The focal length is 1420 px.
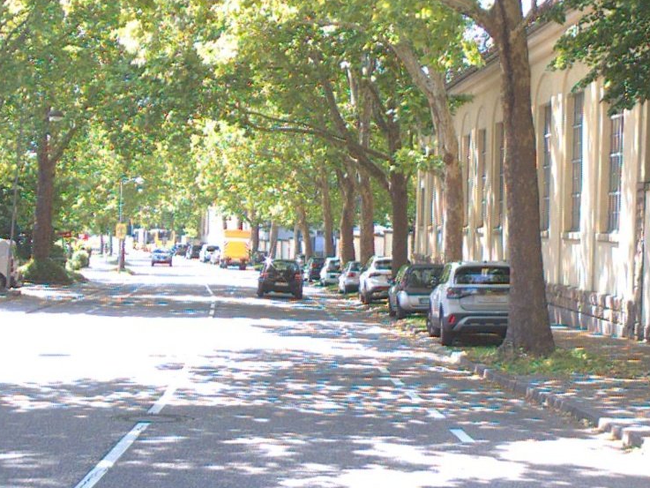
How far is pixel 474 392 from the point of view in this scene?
17.3 meters

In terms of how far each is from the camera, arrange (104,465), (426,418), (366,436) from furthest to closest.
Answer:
(426,418), (366,436), (104,465)

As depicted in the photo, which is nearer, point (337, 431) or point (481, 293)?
point (337, 431)

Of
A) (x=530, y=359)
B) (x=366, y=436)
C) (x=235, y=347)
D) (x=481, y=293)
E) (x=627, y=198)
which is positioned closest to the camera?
(x=366, y=436)

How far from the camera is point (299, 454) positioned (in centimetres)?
1127

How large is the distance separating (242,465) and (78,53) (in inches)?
1323

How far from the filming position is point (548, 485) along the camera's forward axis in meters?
9.95

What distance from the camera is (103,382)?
17.3m

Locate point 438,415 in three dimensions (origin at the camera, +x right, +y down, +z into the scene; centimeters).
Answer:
(115, 166, 1446)

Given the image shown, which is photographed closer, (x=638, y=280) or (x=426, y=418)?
(x=426, y=418)

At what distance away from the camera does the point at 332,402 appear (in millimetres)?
15453

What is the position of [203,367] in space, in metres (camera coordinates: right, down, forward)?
(-1.68, 1.63, 19.71)

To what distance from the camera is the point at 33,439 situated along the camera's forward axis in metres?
11.9

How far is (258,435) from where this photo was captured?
487 inches

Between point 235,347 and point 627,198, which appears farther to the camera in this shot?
point 627,198

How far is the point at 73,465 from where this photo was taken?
1038 cm

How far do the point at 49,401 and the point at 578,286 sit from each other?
67.0 ft

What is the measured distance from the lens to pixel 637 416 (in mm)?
13610

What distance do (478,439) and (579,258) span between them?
21784mm

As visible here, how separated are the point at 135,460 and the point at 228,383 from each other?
6999 millimetres

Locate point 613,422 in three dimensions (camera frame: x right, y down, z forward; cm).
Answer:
(271, 160, 1338)

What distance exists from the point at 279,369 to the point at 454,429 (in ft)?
23.1

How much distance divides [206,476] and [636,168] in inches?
794
